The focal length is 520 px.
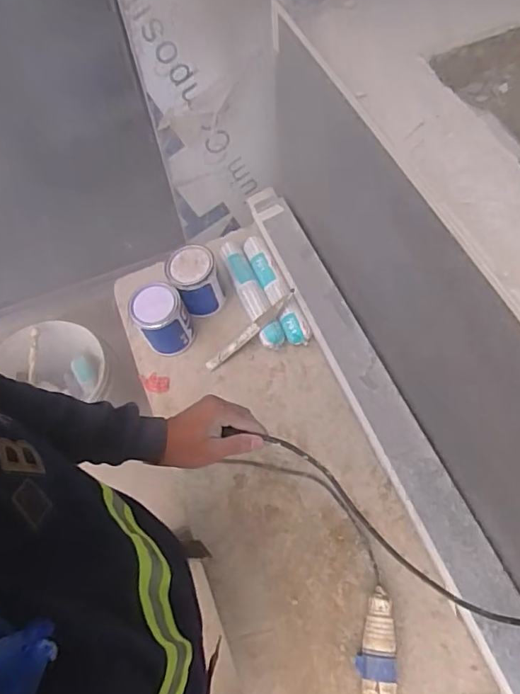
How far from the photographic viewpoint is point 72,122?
130.5 centimetres

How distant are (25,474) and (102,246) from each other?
1.29 m

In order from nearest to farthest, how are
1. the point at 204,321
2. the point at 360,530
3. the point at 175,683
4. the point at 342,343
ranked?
the point at 175,683
the point at 360,530
the point at 342,343
the point at 204,321

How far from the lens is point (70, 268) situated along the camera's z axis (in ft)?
5.01

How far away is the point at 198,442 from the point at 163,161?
0.88m

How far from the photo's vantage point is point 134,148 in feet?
4.16

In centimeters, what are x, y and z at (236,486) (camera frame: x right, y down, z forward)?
(-4.2, 25.2, 93.2)

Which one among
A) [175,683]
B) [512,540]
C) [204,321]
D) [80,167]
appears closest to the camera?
[175,683]

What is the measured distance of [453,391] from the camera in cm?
82.3

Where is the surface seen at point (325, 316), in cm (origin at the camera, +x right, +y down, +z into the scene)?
(13.1, -5.9, 104.2)

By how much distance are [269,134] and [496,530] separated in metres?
1.02

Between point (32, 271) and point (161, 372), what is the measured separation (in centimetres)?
69.9

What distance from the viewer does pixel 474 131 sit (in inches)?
28.41

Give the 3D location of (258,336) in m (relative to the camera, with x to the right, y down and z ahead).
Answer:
(-0.002, -0.021, 1.038)

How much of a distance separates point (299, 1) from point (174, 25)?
0.29 metres

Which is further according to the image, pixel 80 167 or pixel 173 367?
pixel 80 167

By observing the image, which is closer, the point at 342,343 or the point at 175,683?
the point at 175,683

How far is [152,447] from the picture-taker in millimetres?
579

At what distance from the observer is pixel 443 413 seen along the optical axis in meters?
0.85

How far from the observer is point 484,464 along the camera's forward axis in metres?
0.79

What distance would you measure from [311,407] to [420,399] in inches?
8.02

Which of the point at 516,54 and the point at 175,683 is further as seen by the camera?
the point at 516,54

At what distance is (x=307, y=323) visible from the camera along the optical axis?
1.03 m
